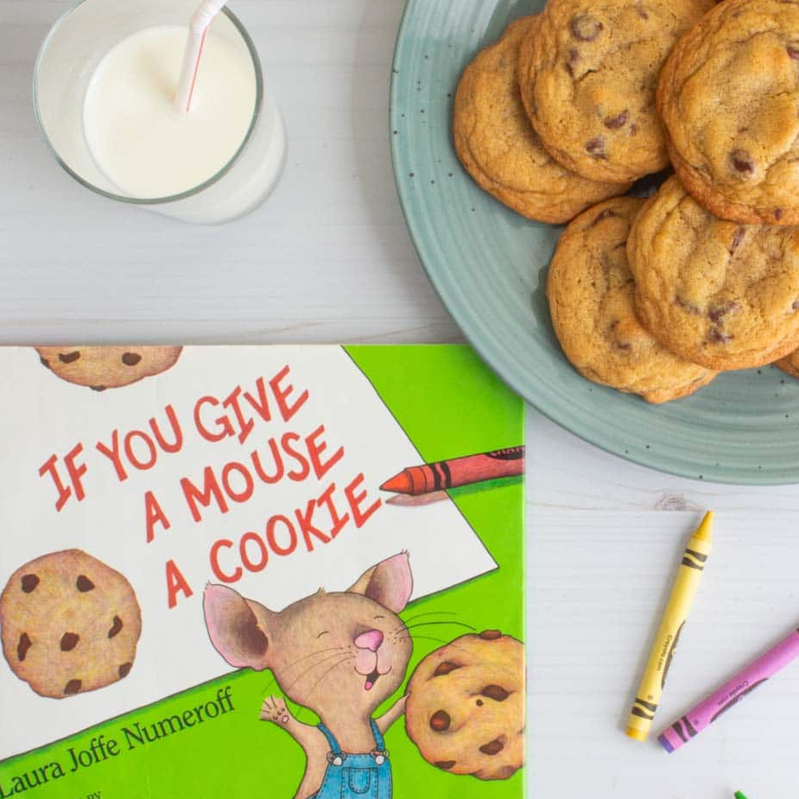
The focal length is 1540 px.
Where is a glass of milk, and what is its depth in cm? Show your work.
Position in the image: (140, 113)
Edges: (60, 20), (264, 197)
Size in the image = sqrt((264 - 60)^2 + (197 - 20)^2) = 270 px
Actual size: about 9.7 cm
Depth = focal length * actual size / size in the image = 1540 * 9.7 / 270 = 55.3 cm
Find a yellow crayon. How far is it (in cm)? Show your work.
Position in the image: (670, 629)
Edges: (634, 738), (710, 511)
Size in the image = sqrt((710 - 634)^2 + (738 - 511)^2) = 239 px
Actual size: about 9.2 cm
Depth = focal length * actual size / size in the image = 1540 * 9.2 / 239 = 59.3 cm
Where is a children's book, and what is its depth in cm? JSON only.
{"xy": [249, 652], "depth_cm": 60.1}
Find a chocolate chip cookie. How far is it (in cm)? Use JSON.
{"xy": [770, 107], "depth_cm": 50.2}
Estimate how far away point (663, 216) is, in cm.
52.9
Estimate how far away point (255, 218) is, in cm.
59.7
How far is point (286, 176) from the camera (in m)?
0.597
